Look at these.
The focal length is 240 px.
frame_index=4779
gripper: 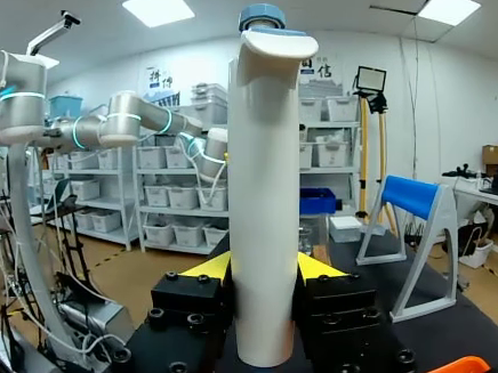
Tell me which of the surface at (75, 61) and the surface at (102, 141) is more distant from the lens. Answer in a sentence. The surface at (75, 61) is more distant.
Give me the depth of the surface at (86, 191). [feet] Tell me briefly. 9.0 feet from the camera.
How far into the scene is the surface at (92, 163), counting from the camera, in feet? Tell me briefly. Somewhere near 9.1 feet.
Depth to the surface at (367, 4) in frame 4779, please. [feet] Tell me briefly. Somewhere near 5.6 feet.
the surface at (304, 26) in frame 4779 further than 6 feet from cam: Yes.
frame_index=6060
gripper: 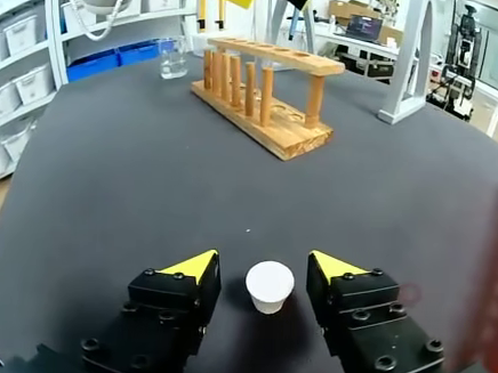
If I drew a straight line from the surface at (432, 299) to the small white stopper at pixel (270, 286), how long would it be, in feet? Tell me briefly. About 0.3 feet apart.
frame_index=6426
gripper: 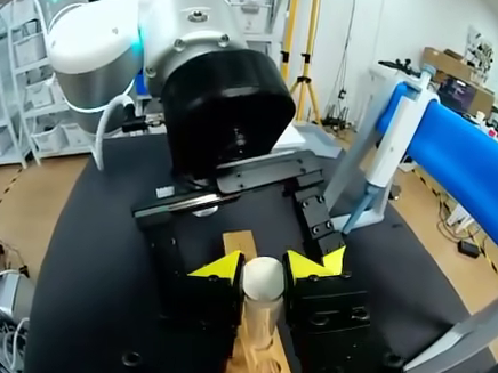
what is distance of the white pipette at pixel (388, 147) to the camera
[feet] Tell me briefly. Somewhere near 0.7 feet.
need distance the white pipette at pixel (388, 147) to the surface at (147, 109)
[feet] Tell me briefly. Looks like 6.7 feet.
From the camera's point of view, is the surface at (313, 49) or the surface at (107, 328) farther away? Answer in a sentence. The surface at (313, 49), it's more distant.
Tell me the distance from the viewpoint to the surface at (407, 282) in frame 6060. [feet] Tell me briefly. Estimated at 0.4 feet.
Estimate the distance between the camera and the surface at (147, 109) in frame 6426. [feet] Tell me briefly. Close to 6.1 feet.
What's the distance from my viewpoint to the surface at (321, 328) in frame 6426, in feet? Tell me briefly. Looks like 0.2 feet.
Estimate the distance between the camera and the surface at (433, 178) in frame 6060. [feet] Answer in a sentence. The surface at (433, 178) in frame 6060 sits about 0.6 feet away.
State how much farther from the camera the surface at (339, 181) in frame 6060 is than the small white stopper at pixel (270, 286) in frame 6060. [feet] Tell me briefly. Looks like 0.3 feet.
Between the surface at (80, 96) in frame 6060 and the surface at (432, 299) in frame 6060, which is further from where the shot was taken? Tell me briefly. Probably the surface at (80, 96) in frame 6060.
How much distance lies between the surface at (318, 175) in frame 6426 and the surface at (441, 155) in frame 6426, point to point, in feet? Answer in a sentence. I get 0.5 feet.
